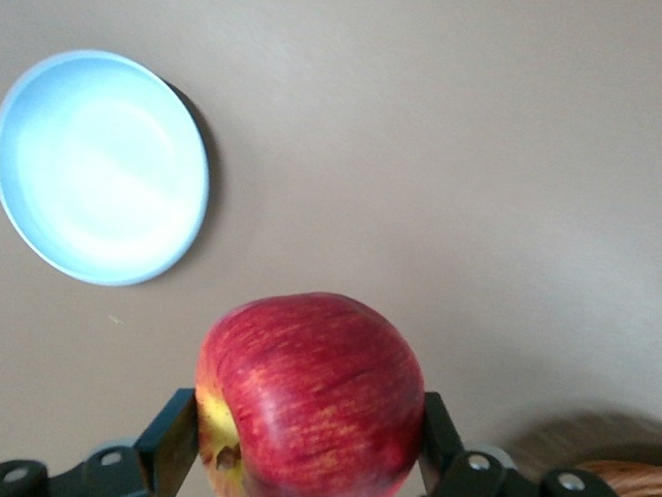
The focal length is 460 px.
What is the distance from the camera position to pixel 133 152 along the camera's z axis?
16.39 inches

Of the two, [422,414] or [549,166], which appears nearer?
[422,414]

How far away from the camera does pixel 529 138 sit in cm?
37.6

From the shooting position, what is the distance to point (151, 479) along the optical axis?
0.387 feet

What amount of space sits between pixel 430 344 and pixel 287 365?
1.058ft

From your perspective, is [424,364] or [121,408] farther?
[121,408]

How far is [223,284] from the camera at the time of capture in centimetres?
43.5

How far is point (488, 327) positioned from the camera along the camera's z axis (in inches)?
16.10

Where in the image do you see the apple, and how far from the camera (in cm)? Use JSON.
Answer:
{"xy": [311, 407], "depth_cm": 11.2}

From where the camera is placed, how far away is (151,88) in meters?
0.397

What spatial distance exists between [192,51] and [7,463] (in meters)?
0.370

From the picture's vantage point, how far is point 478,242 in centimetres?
39.7

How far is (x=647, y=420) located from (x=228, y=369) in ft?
1.426

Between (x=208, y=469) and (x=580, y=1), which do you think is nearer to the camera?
(x=208, y=469)

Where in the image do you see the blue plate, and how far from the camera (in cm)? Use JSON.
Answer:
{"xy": [100, 167], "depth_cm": 42.3}

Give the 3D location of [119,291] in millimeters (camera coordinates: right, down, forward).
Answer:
(-207, 42, 450)

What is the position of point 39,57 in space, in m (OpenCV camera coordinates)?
(-0.265, -0.174, 0.419)

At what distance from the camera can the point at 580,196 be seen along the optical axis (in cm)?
37.9

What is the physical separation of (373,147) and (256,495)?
0.320m
